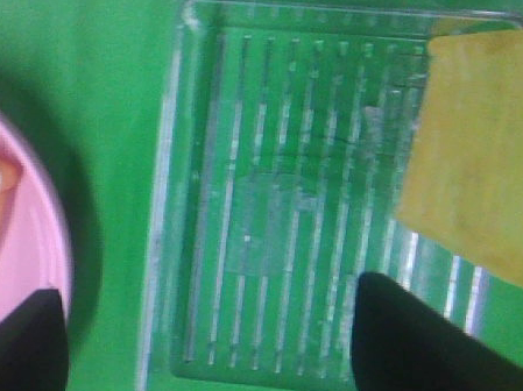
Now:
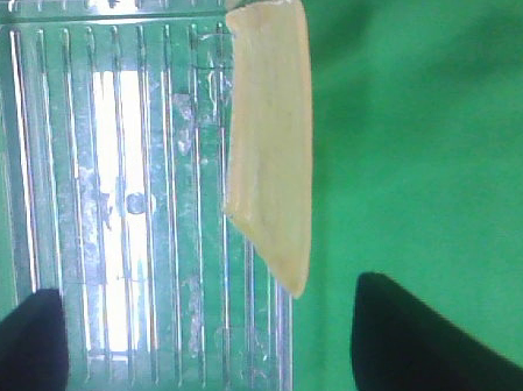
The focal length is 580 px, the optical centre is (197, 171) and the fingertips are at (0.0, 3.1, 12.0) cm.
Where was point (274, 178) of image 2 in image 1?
[492, 187]
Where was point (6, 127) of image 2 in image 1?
[197, 123]
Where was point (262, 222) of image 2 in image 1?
[461, 227]
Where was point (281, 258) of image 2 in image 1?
[497, 258]
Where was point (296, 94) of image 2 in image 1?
out of view
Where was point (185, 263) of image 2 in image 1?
[347, 263]
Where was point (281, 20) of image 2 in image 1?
out of view
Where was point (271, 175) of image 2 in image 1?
[487, 183]
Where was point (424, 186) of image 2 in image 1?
out of view
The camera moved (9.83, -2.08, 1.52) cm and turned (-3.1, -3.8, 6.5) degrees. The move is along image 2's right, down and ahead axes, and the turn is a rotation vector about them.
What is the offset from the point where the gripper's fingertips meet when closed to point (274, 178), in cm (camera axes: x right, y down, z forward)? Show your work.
Match in image 1: (492, 187)
Lens distortion: small
Without the rotation = (492, 187) rotated by (3.1, 3.8, -6.5) degrees = (541, 119)
Disparity in x = 541 - 274 = 267 px
Pixels from centre = 541 - 197 = 344 px
Depth = (focal length * move right - pixels from centre * move ahead) / disparity = (580 * 9.83 - 344 * 1.52) / 267 = (5701.4 - 522.88) / 267 = 5178.52 / 267 = 19.4 cm
Right of the camera = (x - centre x) * depth / focal length = (274 - 197) * 19.4 / 580 = 2.6 cm
Down from the camera = (y - centre y) * depth / focal length = (178 - 171) * 19.4 / 580 = 0.2 cm
Offset = (right, down, depth) - fingertips = (2.6, 0.2, 19.4) - (0.0, 3.1, 12.0) = (2.6, -2.9, 7.4) cm
If I closed now, would that point be between the fingertips? no
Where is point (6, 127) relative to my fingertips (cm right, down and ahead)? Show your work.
Match in image 1: (197, 123)
Lens distortion: small
Without the rotation = (197, 123) rotated by (3.1, 3.8, -6.5) degrees = (228, 89)
Disparity in x = 228 - 6 = 222 px
Pixels from centre = 228 - 197 = 31 px
Depth = (focal length * move right - pixels from centre * move ahead) / disparity = (580 * 9.83 - 31 * 1.52) / 222 = (5701.4 - 47.12) / 222 = 5654.28 / 222 = 25.5 cm
Right of the camera = (x - centre x) * depth / focal length = (6 - 197) * 25.5 / 580 = -8.4 cm
Down from the camera = (y - centre y) * depth / focal length = (127 - 171) * 25.5 / 580 = -1.9 cm
Offset = (right, down, depth) - fingertips = (-8.4, -1.9, 25.5) - (0.0, 3.1, 12.0) = (-8.4, -5.0, 13.5) cm
If I closed now, would that point be between the fingertips? no
